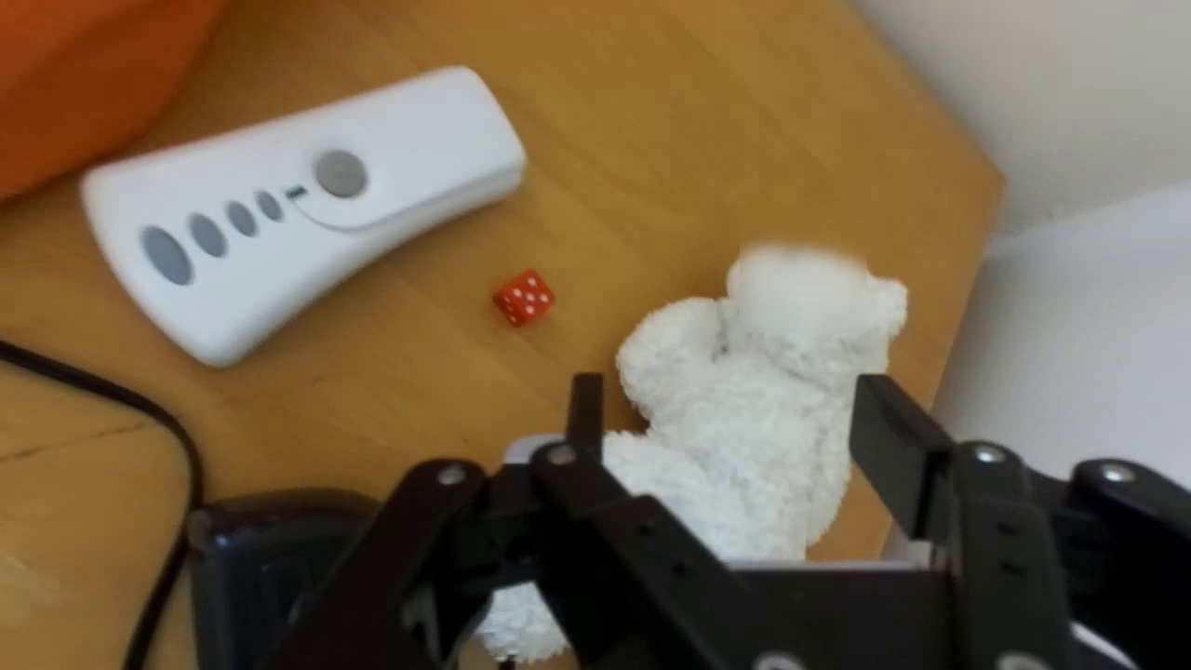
estimated width of the red die: 0.8 in.
the white toy bear distance from viewpoint: 9.5 in.
measured depth of the white remote: 7.9 in.
camera range to the red die: 9.9 in.
est. distance the white toy bear at (763,429) to the white remote at (307,205): 6.5 in.
